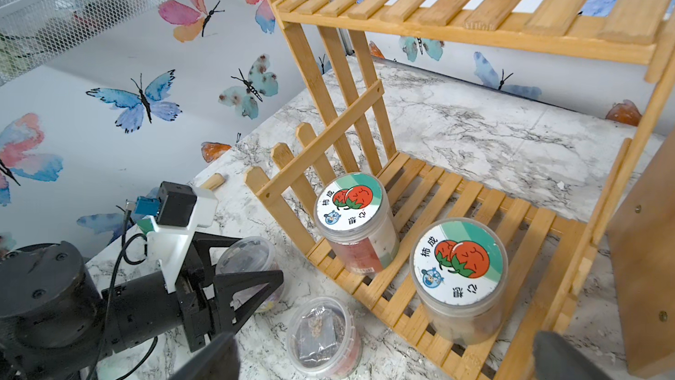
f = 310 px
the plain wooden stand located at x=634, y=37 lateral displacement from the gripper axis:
4.1 in to the right
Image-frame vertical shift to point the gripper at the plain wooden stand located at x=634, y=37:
up
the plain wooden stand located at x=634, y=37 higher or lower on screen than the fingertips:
higher
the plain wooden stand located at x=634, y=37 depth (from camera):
5.0 in
